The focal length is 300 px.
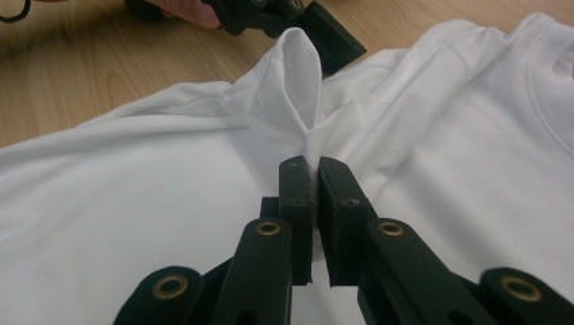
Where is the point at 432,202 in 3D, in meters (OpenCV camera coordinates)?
(0.064, 0.018, 0.129)

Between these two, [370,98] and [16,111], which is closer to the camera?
[370,98]

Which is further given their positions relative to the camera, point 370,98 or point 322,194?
point 370,98

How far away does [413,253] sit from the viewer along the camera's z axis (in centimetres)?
6.1

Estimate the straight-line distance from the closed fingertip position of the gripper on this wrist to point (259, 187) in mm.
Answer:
25

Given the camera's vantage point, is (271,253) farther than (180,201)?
No

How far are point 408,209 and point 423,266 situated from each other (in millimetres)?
76

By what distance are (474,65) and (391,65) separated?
0.123 feet

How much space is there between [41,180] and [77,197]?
0.074ft

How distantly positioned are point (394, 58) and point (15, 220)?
202 mm

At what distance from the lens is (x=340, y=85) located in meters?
0.146

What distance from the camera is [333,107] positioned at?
0.143m

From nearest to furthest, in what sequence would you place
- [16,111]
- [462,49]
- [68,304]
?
[68,304] → [462,49] → [16,111]

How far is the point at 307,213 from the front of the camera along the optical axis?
0.246 feet

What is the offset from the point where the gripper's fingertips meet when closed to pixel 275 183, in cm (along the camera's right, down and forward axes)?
(-1.3, 0.3, 1.4)

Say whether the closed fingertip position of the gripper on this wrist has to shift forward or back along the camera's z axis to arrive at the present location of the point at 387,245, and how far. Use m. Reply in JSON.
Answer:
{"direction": "back", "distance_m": 0.049}

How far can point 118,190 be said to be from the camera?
0.461 feet

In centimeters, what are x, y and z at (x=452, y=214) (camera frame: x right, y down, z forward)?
(7.1, 2.3, 12.6)

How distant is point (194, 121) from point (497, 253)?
0.149 metres

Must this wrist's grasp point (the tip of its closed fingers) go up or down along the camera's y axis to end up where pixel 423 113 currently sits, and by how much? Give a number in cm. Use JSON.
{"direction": "up", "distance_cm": 2.8}

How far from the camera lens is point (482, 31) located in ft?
0.475

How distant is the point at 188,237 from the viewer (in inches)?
5.04

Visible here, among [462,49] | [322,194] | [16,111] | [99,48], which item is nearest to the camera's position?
[322,194]

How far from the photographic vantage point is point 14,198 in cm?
14.1

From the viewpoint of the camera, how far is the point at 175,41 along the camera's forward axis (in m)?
0.189

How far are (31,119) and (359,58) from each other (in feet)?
0.622

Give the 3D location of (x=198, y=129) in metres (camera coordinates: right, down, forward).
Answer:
(-0.046, -0.017, 0.153)
